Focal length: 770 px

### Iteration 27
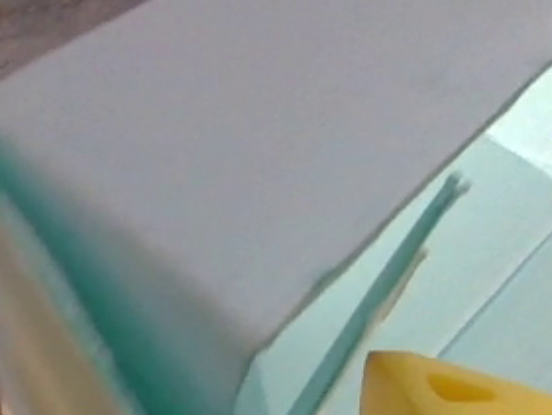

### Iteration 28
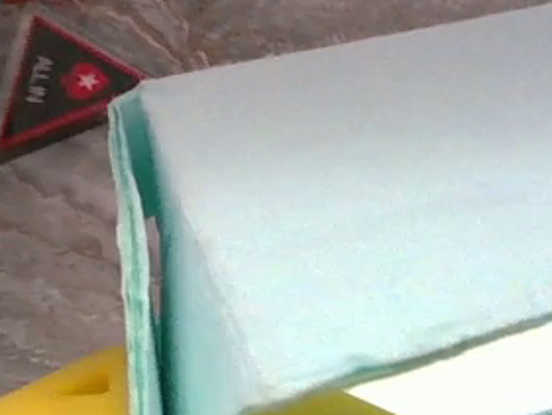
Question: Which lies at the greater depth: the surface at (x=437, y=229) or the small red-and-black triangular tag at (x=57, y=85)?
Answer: the small red-and-black triangular tag at (x=57, y=85)

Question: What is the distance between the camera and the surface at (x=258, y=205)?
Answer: 67 mm

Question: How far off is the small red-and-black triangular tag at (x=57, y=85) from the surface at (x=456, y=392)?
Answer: 172 mm

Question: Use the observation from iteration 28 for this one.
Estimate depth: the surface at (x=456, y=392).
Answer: 159 mm

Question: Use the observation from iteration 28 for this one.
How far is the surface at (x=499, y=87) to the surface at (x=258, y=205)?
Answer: 29 mm

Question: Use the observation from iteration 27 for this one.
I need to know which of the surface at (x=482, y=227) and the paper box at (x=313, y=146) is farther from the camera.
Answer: the surface at (x=482, y=227)

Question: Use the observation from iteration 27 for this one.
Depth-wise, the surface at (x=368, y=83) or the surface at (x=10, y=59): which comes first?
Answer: the surface at (x=368, y=83)

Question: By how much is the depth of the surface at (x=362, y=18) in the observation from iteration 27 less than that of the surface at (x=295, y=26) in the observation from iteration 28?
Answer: 206 mm

